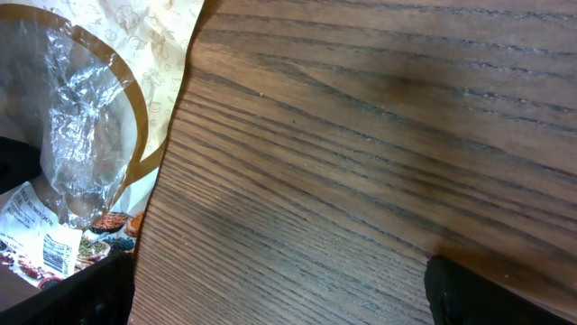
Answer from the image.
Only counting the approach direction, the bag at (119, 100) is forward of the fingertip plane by 2.2 in.
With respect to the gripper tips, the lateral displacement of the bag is 2.9 in to the left.
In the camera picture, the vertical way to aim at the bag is up.
